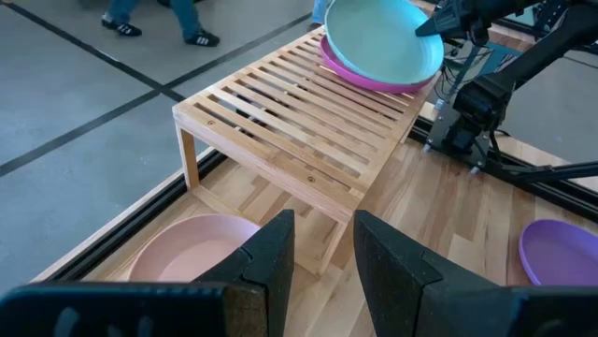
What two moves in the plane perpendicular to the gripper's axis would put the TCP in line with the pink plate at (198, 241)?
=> 15.8 cm left / 18.7 cm down.
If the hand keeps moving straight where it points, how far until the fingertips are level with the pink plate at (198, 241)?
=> Around 27.5 cm.
